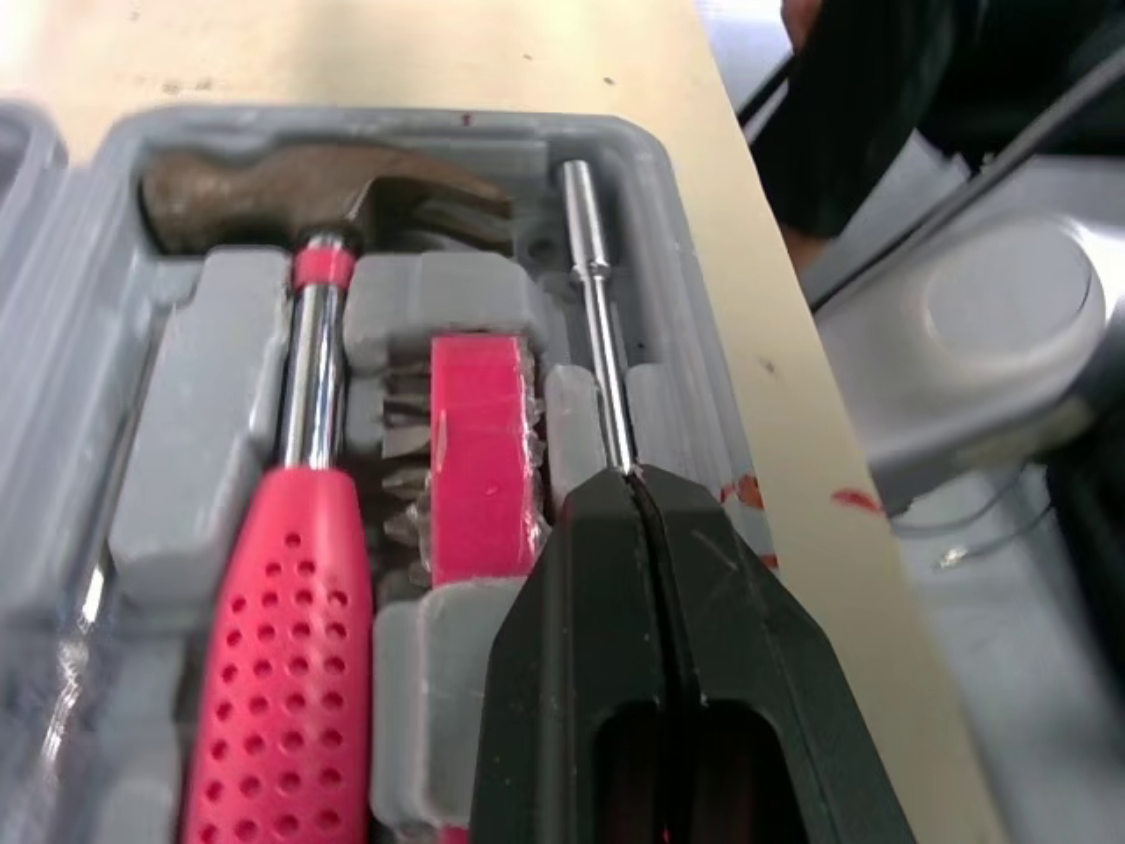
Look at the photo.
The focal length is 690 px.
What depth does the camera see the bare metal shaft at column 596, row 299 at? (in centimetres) Roughly 12.8 centimetres.
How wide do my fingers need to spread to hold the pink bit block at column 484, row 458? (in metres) 0.016 metres wide.
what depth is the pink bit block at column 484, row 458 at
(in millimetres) 107 millimetres.
